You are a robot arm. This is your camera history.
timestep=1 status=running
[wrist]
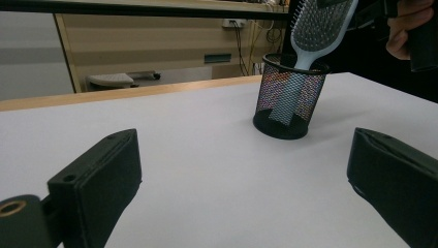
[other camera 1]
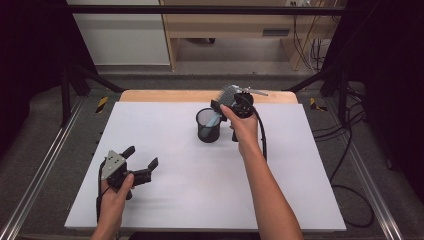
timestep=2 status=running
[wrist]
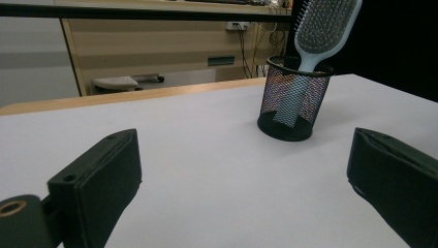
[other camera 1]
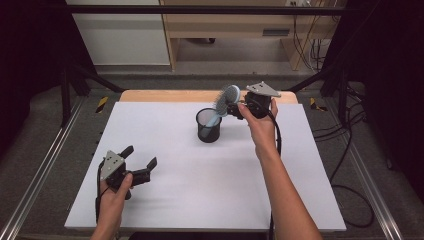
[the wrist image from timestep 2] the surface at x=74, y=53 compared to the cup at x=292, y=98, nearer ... the cup at x=292, y=98
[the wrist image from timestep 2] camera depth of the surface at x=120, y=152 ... 7.7 cm
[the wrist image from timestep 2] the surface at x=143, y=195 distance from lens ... 20.9 cm
